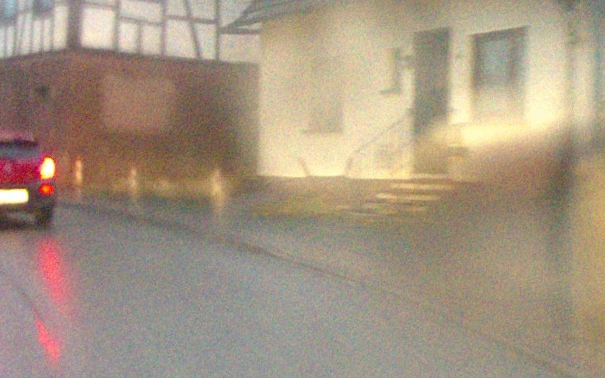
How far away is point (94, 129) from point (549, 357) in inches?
727

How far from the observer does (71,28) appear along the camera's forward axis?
25.8m

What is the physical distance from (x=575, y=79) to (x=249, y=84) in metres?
12.0

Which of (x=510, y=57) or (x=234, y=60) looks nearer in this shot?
(x=510, y=57)

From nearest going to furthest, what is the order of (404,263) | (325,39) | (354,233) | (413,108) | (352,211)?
(404,263), (354,233), (413,108), (352,211), (325,39)

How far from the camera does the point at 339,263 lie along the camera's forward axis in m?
14.1

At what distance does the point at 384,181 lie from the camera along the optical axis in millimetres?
21707

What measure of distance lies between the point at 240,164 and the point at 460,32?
921 cm

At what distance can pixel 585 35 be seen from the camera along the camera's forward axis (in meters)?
16.5

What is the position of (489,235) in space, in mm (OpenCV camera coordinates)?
(2825, 667, 18378)

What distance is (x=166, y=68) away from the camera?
26628 millimetres

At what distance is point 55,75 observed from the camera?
26.2m

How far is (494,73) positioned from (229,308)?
9.38m

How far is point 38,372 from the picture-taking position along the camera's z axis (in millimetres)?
8279

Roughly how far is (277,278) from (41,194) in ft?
20.3

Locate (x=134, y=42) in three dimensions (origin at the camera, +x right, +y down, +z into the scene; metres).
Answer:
(-3.59, -3.00, 26.30)

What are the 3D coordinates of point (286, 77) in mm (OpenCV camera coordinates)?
(-326, -2205, 25268)

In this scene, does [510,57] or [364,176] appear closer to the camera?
[510,57]

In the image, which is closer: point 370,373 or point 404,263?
point 370,373

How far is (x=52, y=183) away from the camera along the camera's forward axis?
59.7 feet

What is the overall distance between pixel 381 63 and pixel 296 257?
7.33 metres

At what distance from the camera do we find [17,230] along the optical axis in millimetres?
17943

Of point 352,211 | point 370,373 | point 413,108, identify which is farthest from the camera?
point 352,211
